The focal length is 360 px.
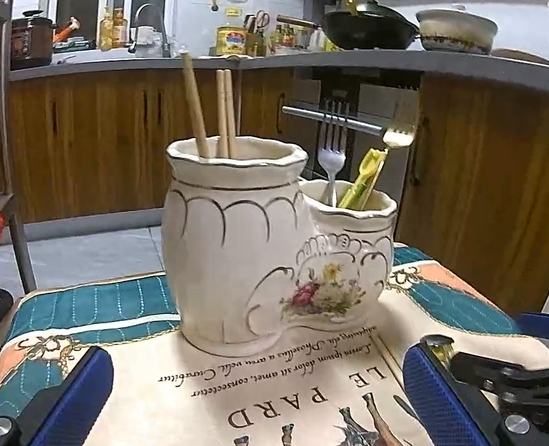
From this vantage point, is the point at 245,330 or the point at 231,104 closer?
the point at 245,330

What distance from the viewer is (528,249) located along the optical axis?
1.658ft

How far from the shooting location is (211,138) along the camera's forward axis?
246mm

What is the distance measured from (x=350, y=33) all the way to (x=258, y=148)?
1.107 m

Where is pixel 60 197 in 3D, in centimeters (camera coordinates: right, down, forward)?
(-94.6, -13.1, 141.1)

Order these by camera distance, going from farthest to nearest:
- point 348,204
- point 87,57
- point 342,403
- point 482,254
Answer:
point 87,57 > point 482,254 > point 348,204 > point 342,403

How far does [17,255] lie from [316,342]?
794 millimetres

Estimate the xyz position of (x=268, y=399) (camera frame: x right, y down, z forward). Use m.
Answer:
(-0.002, 0.105, 0.199)

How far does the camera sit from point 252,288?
20.3 centimetres

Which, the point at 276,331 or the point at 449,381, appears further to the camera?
the point at 276,331

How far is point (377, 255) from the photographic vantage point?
244mm

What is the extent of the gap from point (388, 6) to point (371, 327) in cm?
164.4

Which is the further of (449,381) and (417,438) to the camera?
(417,438)

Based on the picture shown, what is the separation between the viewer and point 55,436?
63mm

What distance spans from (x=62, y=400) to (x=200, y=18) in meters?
2.238

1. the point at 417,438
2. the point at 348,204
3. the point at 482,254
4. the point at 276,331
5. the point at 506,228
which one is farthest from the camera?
the point at 482,254

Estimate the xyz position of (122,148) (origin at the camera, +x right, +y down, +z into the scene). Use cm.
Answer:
(-66.0, -33.7, 146.9)

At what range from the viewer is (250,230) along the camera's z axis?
0.637 feet

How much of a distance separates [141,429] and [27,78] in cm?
155.1

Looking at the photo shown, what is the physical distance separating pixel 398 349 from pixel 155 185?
4.972 ft

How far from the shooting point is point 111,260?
4.429ft

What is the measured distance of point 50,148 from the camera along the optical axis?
131.7 cm

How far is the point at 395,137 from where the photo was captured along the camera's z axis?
297 mm
